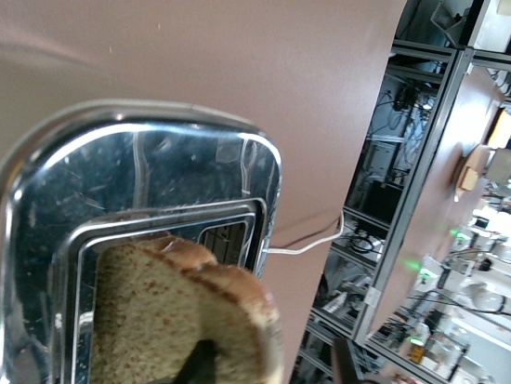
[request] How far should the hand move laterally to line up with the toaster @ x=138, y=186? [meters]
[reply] It's 0.051 meters to the left.
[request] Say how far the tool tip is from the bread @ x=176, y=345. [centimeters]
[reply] Around 4.4 centimeters, I'd say.
